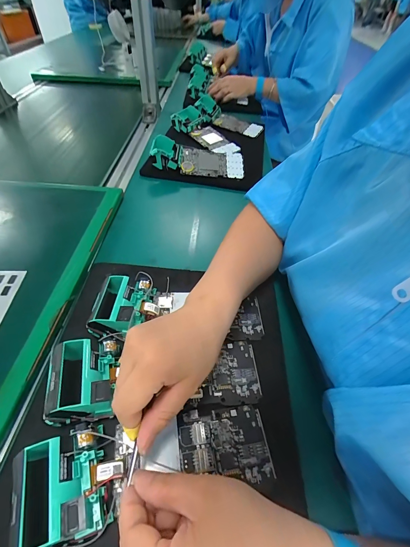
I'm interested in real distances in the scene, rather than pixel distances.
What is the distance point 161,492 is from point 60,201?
45.1 cm

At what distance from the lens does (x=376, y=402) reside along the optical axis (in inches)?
6.98

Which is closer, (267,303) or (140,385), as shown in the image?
(140,385)

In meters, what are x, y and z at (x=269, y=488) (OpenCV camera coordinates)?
(0.053, 0.175, 0.221)

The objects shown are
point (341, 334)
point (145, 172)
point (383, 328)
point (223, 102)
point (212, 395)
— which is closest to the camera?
point (383, 328)

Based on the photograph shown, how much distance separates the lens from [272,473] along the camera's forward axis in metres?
0.228

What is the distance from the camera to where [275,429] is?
251 millimetres

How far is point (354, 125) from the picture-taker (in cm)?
22.9

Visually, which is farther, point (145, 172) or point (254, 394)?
point (145, 172)

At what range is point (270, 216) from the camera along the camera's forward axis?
328 millimetres

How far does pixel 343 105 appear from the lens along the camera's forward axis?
0.229 meters

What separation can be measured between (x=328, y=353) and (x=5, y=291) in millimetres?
364

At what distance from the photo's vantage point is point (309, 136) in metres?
1.024

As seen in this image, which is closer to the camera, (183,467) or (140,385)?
(140,385)

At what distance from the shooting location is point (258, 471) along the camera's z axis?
0.228m

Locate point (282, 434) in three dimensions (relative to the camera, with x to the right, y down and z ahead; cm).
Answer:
(7.1, 14.8, 25.0)

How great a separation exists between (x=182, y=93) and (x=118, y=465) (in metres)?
0.952

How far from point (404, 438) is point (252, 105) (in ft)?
2.840

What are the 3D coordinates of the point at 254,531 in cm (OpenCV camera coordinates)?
(2.8, 14.8, 15.6)

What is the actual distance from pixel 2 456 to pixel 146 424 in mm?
139

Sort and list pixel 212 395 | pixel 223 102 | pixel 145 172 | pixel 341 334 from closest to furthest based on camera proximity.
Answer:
pixel 341 334 < pixel 212 395 < pixel 145 172 < pixel 223 102

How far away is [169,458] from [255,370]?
11.3 cm

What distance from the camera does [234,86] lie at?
78.3 cm
